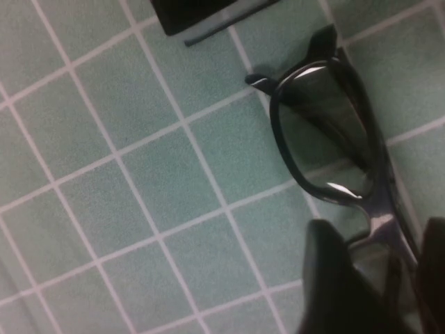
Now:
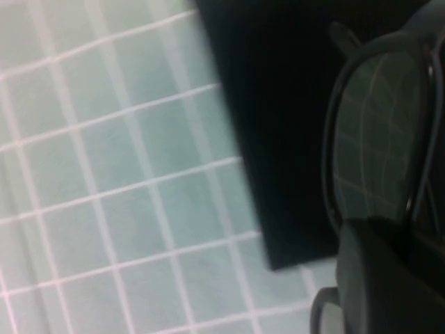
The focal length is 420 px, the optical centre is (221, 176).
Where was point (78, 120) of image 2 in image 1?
out of view
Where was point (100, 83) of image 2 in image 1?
out of view
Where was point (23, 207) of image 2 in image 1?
out of view
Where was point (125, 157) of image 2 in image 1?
out of view
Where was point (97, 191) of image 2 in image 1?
out of view
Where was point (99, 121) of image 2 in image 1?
out of view
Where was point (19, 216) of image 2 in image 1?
out of view
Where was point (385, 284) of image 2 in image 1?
on the gripper
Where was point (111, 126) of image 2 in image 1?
out of view
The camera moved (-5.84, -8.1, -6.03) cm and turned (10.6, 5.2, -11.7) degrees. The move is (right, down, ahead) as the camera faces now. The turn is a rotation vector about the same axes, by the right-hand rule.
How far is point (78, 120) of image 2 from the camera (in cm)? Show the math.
In image 1: out of view, so can't triangulate
Estimated depth ≈ 31.8 cm
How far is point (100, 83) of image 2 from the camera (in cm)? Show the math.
In image 1: out of view, so can't triangulate
Estimated depth ≈ 31.7 cm
